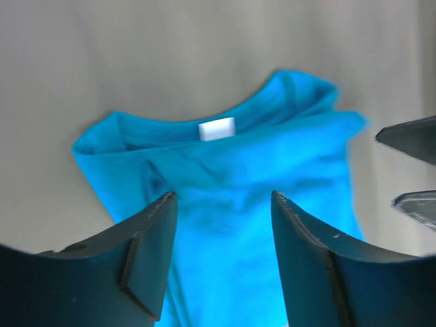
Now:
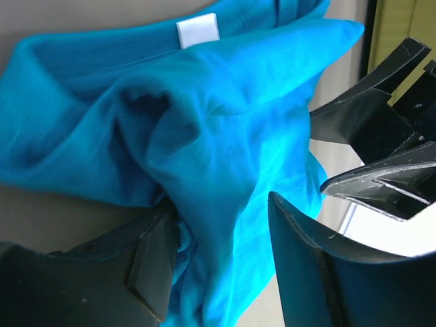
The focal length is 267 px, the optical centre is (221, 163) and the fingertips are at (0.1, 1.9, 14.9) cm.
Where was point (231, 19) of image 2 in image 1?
[246, 117]
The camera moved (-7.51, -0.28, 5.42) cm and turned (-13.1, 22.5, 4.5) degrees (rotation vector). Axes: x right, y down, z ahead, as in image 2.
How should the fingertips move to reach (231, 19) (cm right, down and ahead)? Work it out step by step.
Same point in image 1: (246, 117)
Lens distortion: small
With the camera's turn undone = (246, 117) rotated by (13.1, -22.5, -4.5) degrees = (129, 48)
Shift in x = 129 - 231 = -102 px
Pixels from centre = 129 - 221 = -92 px
Depth = (focal length * move right - pixels from centre * move ahead) / shift = (267 * (-7.51) - (-92) * 5.42) / (-102) = (-2005.17 - (-498.64)) / (-102) = -1506.53 / (-102) = 14.8 cm
Right of the camera = (x - centre x) * depth / focal length = (231 - 221) * 14.8 / 267 = 0.6 cm
Down from the camera = (y - centre y) * depth / focal length = (19 - 163) * 14.8 / 267 = -8.0 cm
Offset = (right, down, depth) - fingertips = (0.6, -8.0, 14.8) - (0.1, 1.9, 14.9) = (0.5, -9.9, -0.1) cm
Between the fingers? no
